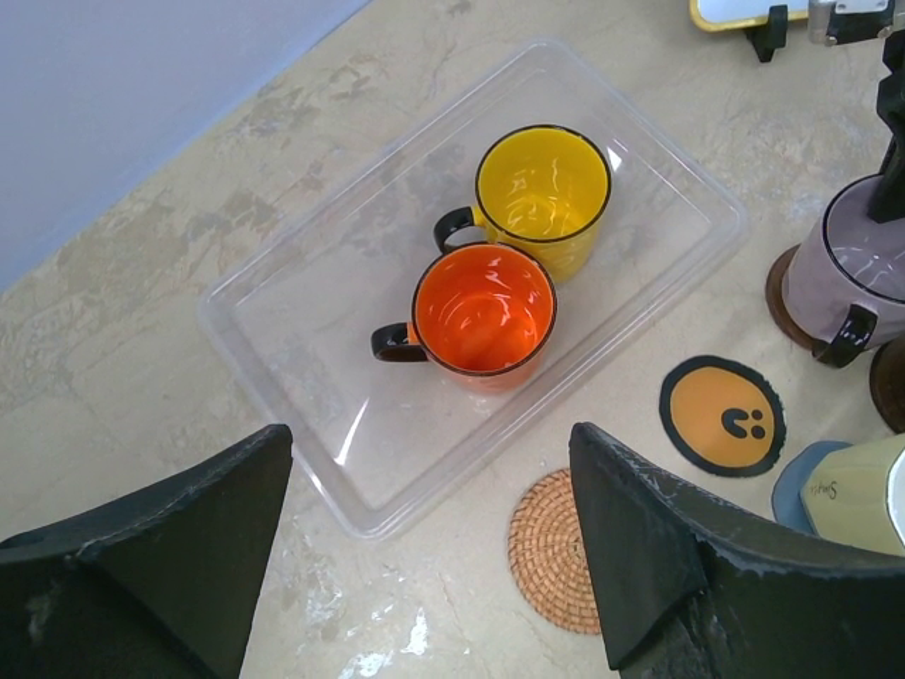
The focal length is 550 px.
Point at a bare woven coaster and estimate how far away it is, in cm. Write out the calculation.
Position in the image: (547, 565)
Edges: (533, 487), (561, 627)
Span in pixels = √((561 − 533)² + (627 − 487)²) = 143 px
Physical span ≈ 9.2 cm
Depth = focal length × physical span ÷ span in pixels = 550 × 9.2 ÷ 143 = 35.4 cm
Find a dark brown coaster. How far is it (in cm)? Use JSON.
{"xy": [778, 272], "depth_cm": 40.9}
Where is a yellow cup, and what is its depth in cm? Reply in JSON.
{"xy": [545, 177], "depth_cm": 41.3}
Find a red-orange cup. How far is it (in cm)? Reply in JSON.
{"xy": [485, 300], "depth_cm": 41.3}
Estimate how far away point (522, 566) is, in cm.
37.7
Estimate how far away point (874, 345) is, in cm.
36.0
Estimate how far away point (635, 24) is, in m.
0.488
